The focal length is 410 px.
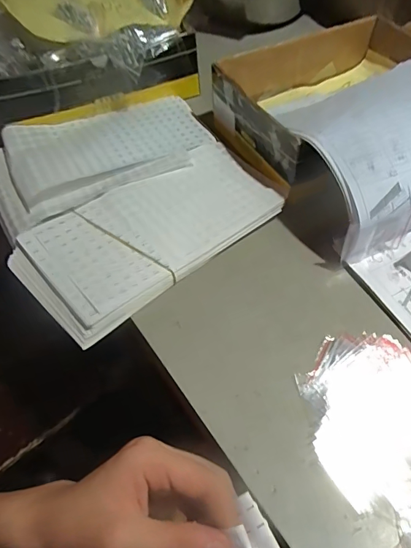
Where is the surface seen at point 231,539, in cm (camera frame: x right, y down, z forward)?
(1.5, 15.6, 21.3)

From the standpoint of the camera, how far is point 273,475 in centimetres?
27.4

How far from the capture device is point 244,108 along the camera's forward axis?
18.38 inches

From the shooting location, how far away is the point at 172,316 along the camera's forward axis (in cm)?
37.8

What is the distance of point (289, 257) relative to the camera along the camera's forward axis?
41.3cm

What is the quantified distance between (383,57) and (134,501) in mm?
635

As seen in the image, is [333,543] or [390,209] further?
[390,209]

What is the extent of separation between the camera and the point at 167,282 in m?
0.390

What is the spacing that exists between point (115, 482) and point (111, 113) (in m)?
0.476

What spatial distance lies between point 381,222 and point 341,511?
255 mm

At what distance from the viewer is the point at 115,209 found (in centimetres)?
44.7

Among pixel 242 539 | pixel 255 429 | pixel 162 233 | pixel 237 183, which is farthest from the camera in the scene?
pixel 237 183

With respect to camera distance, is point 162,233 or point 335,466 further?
point 162,233

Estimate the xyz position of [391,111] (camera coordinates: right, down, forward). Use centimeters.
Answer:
(18.6, -15.6, 41.9)

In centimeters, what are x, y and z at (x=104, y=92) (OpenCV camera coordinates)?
(-11.9, -21.4, 56.8)

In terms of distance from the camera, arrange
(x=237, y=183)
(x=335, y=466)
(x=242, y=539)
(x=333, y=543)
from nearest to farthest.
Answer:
(x=242, y=539) → (x=333, y=543) → (x=335, y=466) → (x=237, y=183)

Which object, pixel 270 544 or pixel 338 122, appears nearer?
pixel 270 544

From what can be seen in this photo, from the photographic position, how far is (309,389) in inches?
12.40

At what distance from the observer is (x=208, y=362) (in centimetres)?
34.4

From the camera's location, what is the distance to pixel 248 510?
228 millimetres

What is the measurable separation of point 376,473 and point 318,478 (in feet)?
0.146

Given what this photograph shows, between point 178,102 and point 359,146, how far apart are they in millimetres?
286

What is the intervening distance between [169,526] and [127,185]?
13.73 inches
